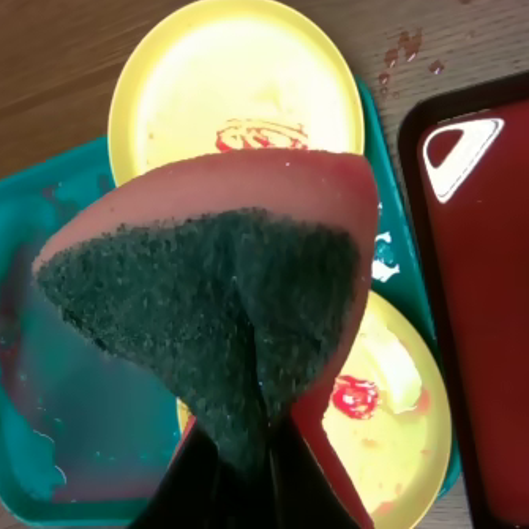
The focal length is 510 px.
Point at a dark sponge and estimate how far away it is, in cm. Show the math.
Position in the image: (207, 297)
Endpoints: (149, 368), (282, 218)
Size in pixels = √((282 - 149)² + (368 - 218)²) = 200 px
Real size ≈ 3.1 cm
Depth = focal length × real size / size in pixels = 510 × 3.1 / 200 = 7.9 cm
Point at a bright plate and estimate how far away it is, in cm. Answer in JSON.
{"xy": [236, 81], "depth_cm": 35.2}
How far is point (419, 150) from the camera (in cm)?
32.0
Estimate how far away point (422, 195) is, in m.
0.320
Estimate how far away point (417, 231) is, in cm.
31.8
